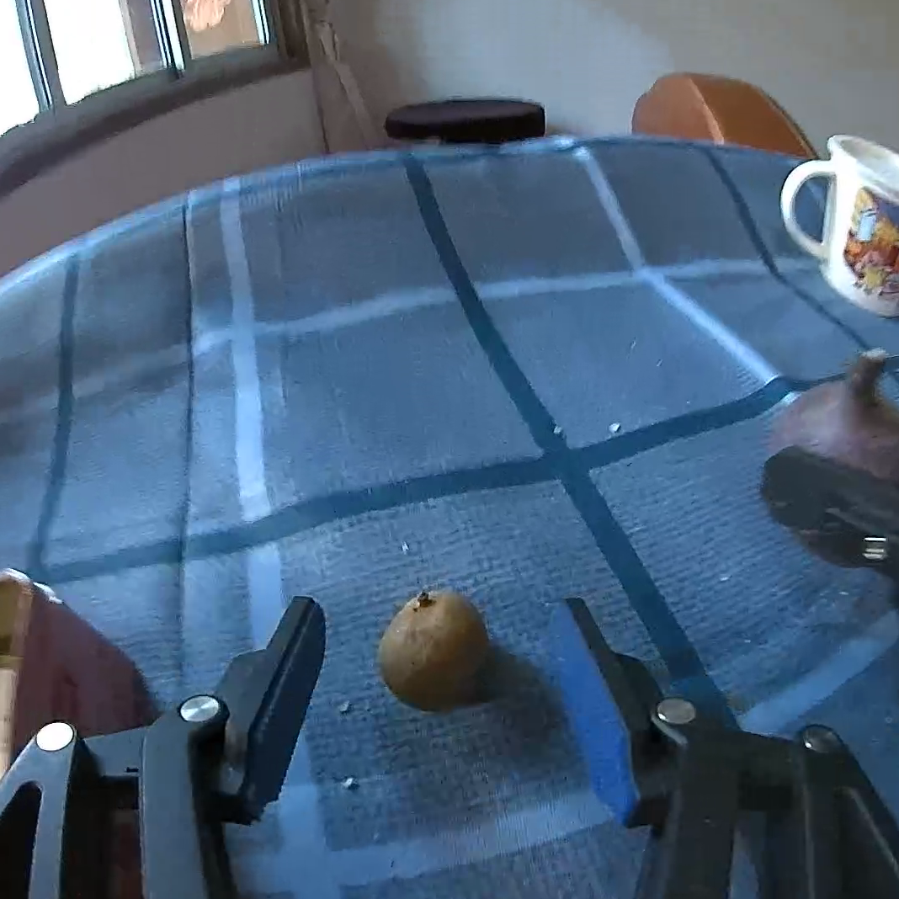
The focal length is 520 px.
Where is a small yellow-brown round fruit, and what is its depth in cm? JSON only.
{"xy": [433, 651], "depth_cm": 10.9}
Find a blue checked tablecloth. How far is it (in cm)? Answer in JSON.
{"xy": [395, 367], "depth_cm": 20.1}
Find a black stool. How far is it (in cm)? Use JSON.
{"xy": [466, 119], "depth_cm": 153.1}
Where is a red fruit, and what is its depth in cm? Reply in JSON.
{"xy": [858, 434], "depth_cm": 8.8}
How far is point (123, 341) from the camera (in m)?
0.22
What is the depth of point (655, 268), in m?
0.25
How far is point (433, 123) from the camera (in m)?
1.55
